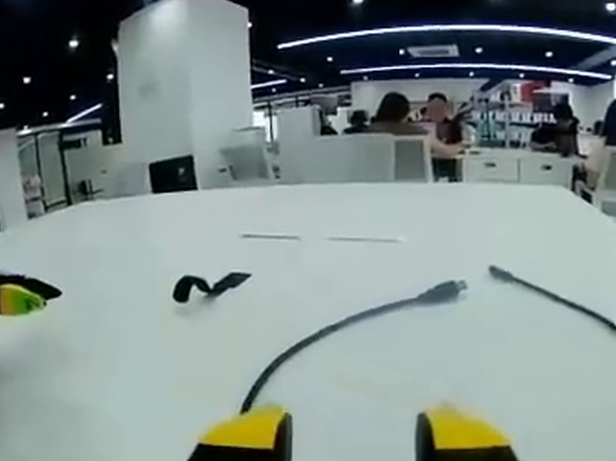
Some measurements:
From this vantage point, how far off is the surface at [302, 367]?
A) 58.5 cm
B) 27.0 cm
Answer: B
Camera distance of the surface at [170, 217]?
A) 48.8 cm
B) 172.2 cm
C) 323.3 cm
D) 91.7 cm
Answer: D
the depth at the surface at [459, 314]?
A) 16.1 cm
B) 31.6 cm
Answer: B
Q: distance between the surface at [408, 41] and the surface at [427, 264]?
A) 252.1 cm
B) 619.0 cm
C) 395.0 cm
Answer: B
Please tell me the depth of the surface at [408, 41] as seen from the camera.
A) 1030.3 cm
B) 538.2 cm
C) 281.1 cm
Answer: B
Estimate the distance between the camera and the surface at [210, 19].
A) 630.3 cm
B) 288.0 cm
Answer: B
